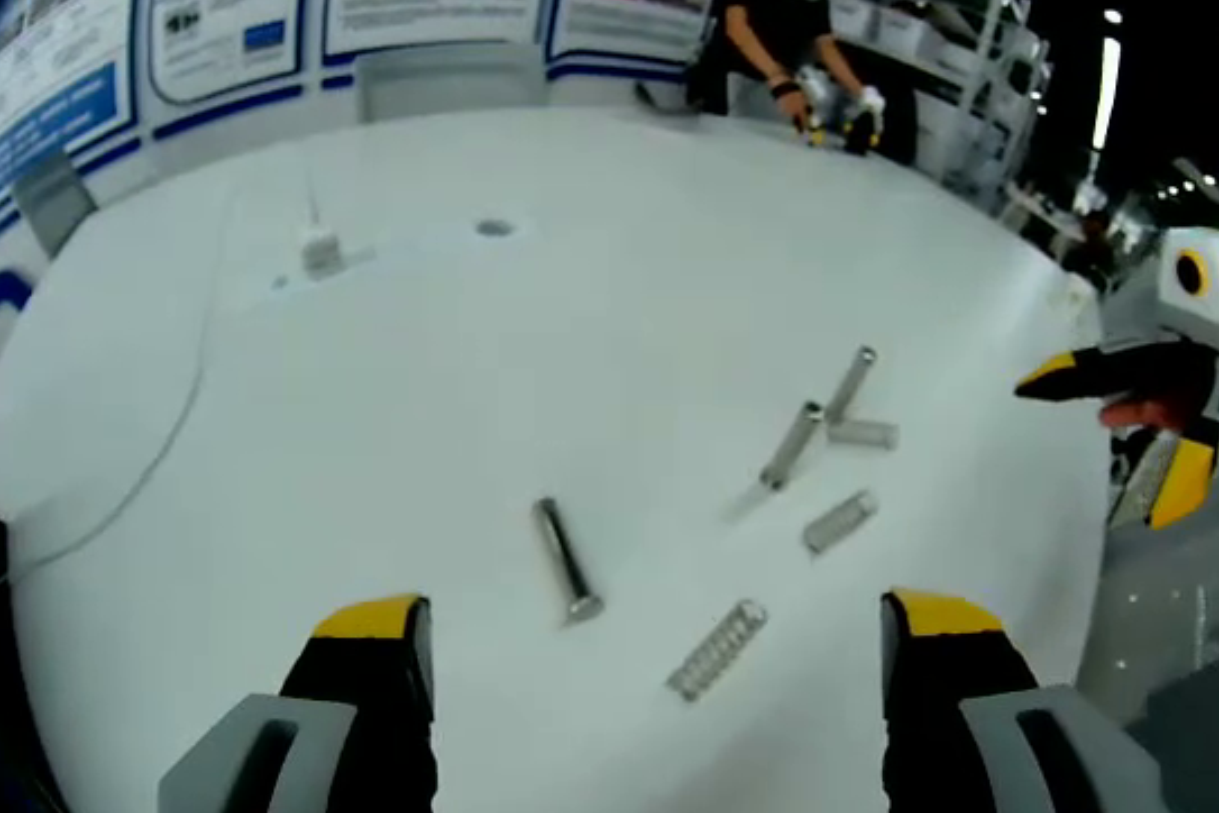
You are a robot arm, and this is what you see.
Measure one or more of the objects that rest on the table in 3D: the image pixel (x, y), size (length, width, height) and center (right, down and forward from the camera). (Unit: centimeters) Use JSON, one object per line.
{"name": "metal bolt", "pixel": [777, 470], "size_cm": [1.4, 0.8, 5.6], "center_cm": [9.2, 2.5, 23.3]}

